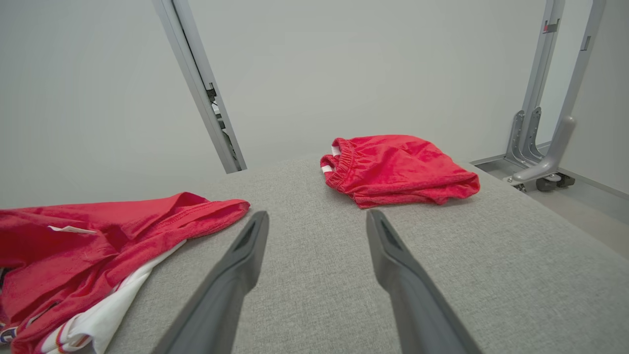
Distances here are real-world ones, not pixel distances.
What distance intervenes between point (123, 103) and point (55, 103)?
0.15 metres

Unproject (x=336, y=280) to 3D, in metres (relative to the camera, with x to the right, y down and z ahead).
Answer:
(0.022, 0.089, 0.210)

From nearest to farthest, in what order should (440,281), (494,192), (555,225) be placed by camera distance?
(440,281), (555,225), (494,192)

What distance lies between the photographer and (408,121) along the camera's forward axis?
2.630ft

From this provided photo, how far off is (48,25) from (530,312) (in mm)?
922

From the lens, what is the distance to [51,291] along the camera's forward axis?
0.20 metres

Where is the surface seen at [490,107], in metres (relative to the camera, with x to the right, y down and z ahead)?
(0.622, -0.245, 0.835)

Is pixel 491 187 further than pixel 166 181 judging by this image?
No

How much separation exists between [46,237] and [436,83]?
90.3 cm

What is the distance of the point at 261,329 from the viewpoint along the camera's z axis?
0.18 m

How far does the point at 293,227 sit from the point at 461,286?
165mm

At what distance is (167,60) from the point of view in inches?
23.26

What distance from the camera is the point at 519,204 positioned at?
0.856 ft

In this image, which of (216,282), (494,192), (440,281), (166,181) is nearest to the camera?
(216,282)

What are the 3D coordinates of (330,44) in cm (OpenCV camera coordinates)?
(5.2, -35.8, 65.0)

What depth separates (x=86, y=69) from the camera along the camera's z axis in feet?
1.84

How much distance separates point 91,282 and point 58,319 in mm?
35

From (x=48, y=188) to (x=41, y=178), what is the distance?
3.2cm

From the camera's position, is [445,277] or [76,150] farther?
[76,150]

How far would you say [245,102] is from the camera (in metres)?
0.68

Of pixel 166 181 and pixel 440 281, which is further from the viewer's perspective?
pixel 166 181

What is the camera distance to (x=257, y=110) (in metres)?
0.70

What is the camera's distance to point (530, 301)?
6.67 inches
